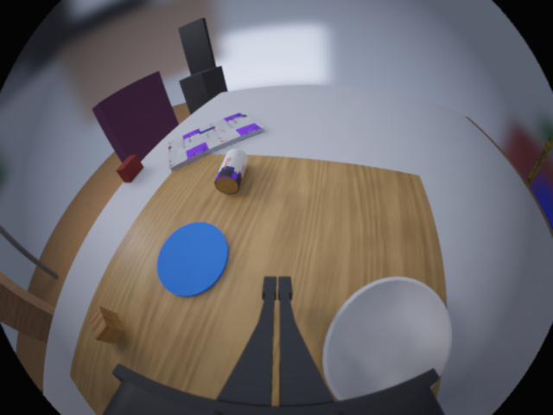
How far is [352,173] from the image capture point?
24.0 centimetres

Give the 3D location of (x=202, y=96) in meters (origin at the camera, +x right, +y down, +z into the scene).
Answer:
(-0.654, -0.984, 1.356)

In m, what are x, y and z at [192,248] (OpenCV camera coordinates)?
(-0.093, 0.045, 0.188)

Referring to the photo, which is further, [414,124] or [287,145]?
[414,124]

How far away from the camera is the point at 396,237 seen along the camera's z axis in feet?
0.558

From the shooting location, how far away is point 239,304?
149 mm

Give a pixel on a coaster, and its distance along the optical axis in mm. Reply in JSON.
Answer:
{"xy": [193, 259], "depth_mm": 178}

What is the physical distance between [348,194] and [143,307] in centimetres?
27.5

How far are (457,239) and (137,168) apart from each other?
0.570 metres

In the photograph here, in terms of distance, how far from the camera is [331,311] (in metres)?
0.136

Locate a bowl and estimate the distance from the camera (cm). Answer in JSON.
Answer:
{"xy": [386, 337], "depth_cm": 10.7}

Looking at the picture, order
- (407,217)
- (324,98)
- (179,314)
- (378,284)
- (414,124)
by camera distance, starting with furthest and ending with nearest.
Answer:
1. (324,98)
2. (414,124)
3. (407,217)
4. (179,314)
5. (378,284)

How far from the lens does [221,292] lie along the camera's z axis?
0.157m

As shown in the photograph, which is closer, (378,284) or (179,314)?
(378,284)

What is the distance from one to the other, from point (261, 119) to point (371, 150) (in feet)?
0.820

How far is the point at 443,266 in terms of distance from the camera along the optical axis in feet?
0.444

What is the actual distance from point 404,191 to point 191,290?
0.280m

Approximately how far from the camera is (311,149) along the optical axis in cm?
28.9

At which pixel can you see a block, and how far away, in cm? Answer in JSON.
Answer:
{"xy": [107, 324], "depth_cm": 10.7}

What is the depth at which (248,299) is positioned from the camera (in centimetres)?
15.1

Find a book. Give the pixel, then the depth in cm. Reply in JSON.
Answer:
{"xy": [211, 139], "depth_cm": 33.8}

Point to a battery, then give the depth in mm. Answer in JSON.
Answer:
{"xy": [232, 171], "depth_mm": 223}
